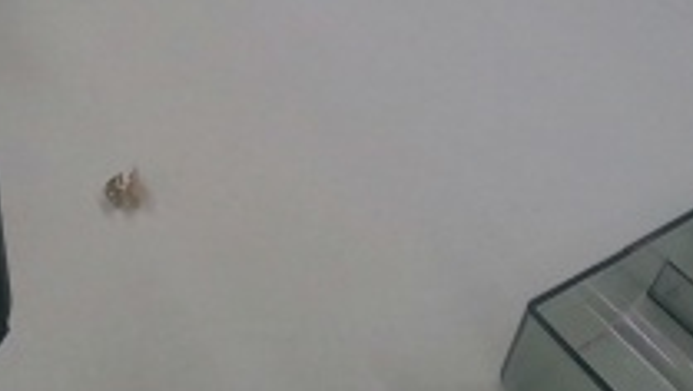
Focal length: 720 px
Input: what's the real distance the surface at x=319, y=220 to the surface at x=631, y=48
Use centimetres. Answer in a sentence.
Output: distance from the surface at x=319, y=220 to the surface at x=631, y=48 is roughly 18.4 centimetres
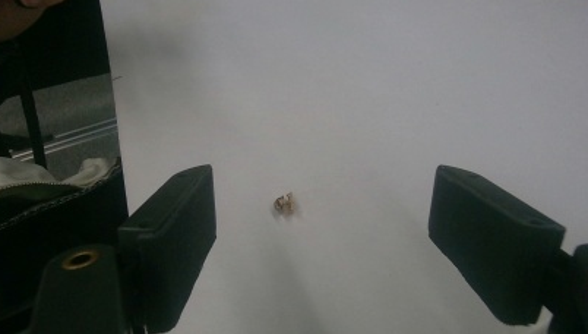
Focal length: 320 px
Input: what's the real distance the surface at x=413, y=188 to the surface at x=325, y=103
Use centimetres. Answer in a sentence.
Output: distance from the surface at x=413, y=188 to the surface at x=325, y=103 is roughly 9.9 centimetres
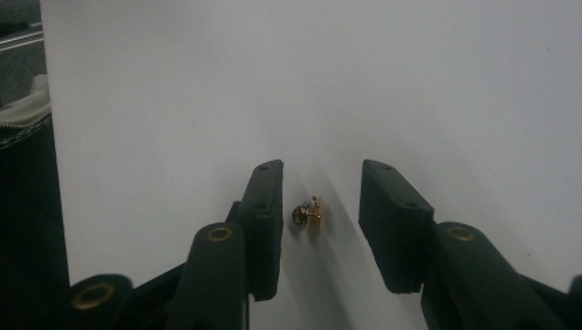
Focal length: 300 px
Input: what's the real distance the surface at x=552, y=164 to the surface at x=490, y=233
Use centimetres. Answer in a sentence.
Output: distance from the surface at x=552, y=164 to the surface at x=490, y=233 is roughly 4.6 centimetres
